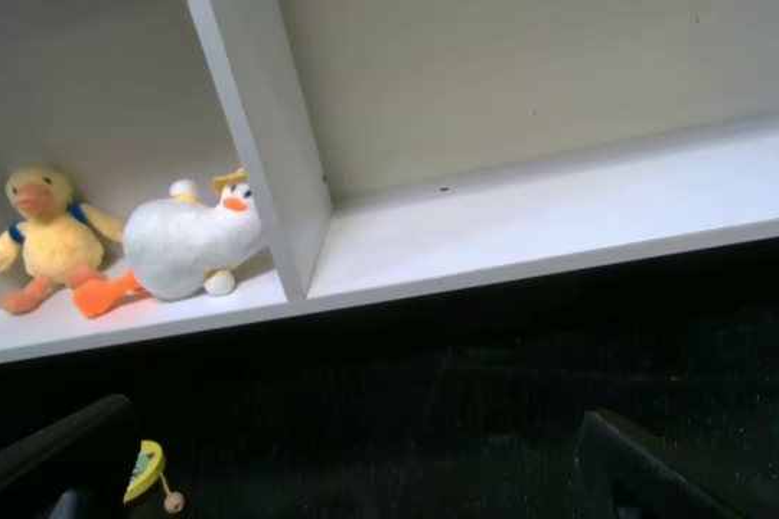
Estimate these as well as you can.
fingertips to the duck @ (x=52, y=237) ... 0.427m
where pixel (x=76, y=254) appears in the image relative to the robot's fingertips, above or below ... above
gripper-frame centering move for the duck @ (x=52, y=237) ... 0.283m to the left, then 0.104m down
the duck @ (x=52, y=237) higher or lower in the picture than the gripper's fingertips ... higher
